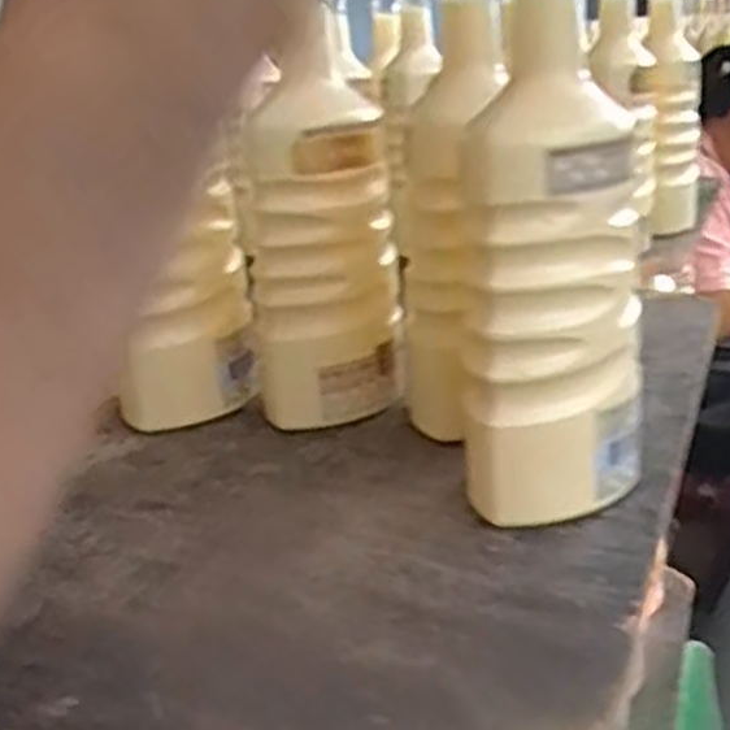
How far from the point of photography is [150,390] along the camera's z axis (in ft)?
1.84

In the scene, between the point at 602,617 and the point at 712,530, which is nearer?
the point at 602,617

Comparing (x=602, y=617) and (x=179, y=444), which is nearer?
(x=602, y=617)

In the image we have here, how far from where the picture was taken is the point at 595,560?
0.41m

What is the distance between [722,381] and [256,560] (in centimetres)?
131.9

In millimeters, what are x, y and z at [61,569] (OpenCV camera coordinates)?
(-130, 88, 439)

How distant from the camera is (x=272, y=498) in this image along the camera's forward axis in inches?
19.55

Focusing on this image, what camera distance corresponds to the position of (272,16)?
0.830 feet

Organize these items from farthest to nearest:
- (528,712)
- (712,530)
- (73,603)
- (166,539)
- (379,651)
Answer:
1. (712,530)
2. (166,539)
3. (73,603)
4. (379,651)
5. (528,712)

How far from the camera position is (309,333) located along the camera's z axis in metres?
0.55

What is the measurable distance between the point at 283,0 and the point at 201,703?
0.752 feet

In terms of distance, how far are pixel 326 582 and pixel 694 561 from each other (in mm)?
1348

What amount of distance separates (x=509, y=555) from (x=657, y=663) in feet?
1.36

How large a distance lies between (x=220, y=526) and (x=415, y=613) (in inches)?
4.94

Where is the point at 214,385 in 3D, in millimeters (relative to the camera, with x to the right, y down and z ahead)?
(-88, 13, 602)

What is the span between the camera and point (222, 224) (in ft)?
1.83

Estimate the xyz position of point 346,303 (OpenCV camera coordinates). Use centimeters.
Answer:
(-1.0, -3.3, 55.6)

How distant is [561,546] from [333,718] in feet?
0.48

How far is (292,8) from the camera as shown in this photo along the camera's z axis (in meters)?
0.27

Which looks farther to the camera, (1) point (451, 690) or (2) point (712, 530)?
(2) point (712, 530)

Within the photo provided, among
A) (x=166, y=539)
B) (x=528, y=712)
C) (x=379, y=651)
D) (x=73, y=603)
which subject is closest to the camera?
(x=528, y=712)

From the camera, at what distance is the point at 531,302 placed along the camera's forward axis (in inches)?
16.42

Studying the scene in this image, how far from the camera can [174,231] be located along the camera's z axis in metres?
0.29
